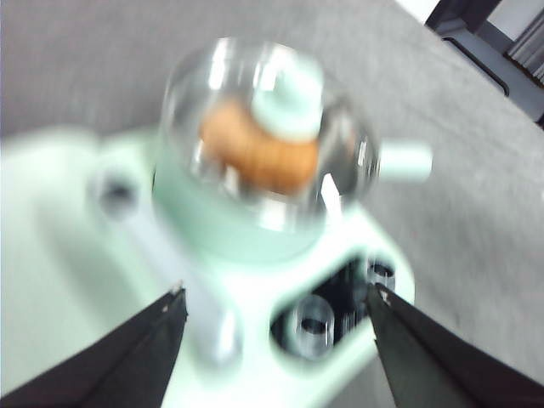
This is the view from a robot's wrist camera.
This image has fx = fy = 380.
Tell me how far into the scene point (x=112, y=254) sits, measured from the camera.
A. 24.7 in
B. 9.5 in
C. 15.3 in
B. 9.5 in
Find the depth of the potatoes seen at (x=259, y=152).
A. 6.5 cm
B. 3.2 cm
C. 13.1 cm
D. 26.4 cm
D. 26.4 cm
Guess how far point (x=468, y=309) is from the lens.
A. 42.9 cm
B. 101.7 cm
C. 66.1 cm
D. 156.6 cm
A. 42.9 cm
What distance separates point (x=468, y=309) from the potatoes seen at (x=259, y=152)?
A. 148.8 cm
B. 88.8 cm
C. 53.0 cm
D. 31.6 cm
D. 31.6 cm
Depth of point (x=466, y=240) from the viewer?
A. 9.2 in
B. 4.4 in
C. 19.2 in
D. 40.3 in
C. 19.2 in
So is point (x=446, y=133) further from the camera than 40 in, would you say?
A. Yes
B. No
B. No
